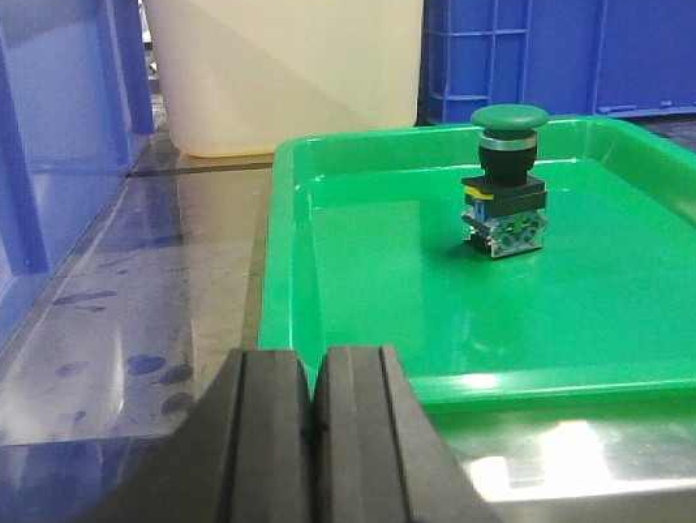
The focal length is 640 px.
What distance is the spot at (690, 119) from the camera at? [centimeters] 59.3 centimeters from the camera.
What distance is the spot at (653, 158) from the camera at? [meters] Roughly 0.424 meters.
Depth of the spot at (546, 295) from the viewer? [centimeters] Close to 31.3 centimeters.
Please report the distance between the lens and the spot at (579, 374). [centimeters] It's roughly 21.3 centimeters from the lens.
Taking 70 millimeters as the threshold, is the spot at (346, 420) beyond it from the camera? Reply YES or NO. YES
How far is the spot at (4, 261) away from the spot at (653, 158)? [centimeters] Somewhere around 38.5 centimeters.
